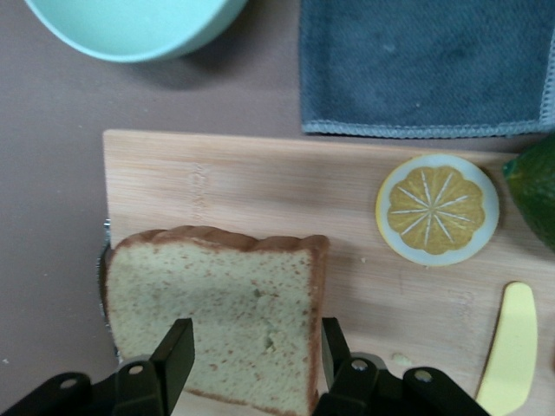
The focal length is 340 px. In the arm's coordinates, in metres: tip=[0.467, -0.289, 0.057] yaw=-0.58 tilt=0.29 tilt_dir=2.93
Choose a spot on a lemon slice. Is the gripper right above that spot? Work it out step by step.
Lemon slice: pixel (438, 203)
Going straight down, the gripper lands at: (273, 304)
Error right in the picture ≈ 0.083 m
Error up in the picture ≈ 0.059 m
Picture right, in the arm's axes = (cos(yaw), sin(yaw)) = (cos(-0.58), sin(-0.58)) = (0.836, -0.548)
Picture up, in the arm's axes = (-sin(yaw), cos(yaw)) = (0.548, 0.836)
Move = error right · picture right + error up · picture up = 0.083 · (0.836, -0.548) + 0.059 · (0.548, 0.836) = (0.102, 0.004) m
Goal = tip + move = (0.467, -0.289) + (0.102, 0.004) = (0.569, -0.285) m
Length of the move = √(0.102² + 0.004²) = 0.102 m
Lined up (within 0.02 m)? 0.102 ≥ 0.02, so no
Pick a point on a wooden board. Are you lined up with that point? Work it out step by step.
Wooden board: pixel (411, 314)
Going straight down, the gripper lands at: (273, 304)
Error right in the picture ≈ 0.075 m
Error up in the picture ≈ -0.006 m
Picture right, in the arm's axes = (cos(yaw), sin(yaw)) = (cos(-0.58), sin(-0.58)) = (0.836, -0.548)
Picture up, in the arm's axes = (-sin(yaw), cos(yaw)) = (0.548, 0.836)
Move = error right · picture right + error up · picture up = 0.075 · (0.836, -0.548) + (-0.006) · (0.548, 0.836) = (0.059, -0.046) m
Goal = tip + move = (0.467, -0.289) + (0.059, -0.046) = (0.526, -0.335) m
Length of the move = √(0.059² + (-0.046)²) = 0.075 m
Lined up (within 0.02 m)? 0.075 ≥ 0.02, so no
